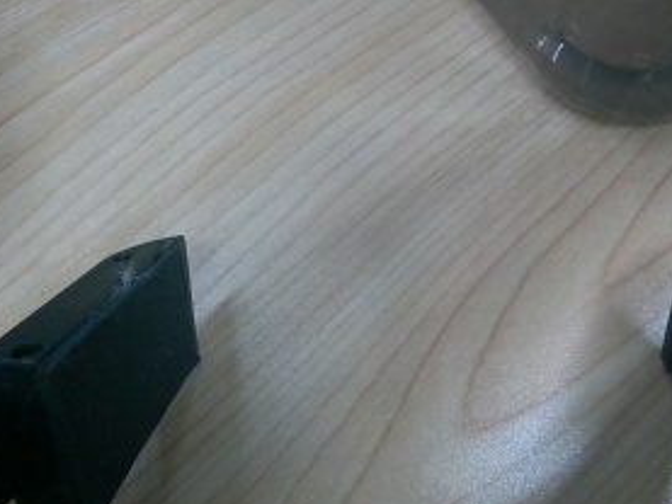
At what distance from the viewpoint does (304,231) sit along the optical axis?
110mm

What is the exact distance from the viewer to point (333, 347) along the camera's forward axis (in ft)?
0.33

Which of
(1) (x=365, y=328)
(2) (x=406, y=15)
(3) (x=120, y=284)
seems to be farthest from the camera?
(2) (x=406, y=15)

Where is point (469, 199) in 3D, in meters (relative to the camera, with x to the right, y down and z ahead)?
(0.029, -0.011, 0.110)

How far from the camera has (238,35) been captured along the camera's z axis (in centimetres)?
13.5

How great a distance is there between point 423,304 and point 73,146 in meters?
0.09

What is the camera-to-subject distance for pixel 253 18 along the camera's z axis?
0.14 metres

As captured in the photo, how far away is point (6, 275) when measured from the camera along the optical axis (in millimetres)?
110

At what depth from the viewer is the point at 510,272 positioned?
0.10 m

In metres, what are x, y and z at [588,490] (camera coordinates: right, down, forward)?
(0.042, 0.040, 0.085)

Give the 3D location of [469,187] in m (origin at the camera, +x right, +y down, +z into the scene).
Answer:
(0.029, -0.014, 0.112)

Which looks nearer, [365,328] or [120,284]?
[120,284]

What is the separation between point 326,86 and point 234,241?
45 mm

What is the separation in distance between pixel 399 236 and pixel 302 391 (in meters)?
0.04

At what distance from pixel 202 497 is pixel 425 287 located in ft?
0.18

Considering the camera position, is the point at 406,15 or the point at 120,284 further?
the point at 406,15

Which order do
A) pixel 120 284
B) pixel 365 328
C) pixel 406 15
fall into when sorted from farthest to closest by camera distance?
pixel 406 15 → pixel 365 328 → pixel 120 284

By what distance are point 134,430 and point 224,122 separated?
73 mm

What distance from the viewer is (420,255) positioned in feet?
0.35

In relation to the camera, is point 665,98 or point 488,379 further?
point 665,98

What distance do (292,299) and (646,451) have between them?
0.07 meters

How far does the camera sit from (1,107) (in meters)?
0.13

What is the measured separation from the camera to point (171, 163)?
0.391ft
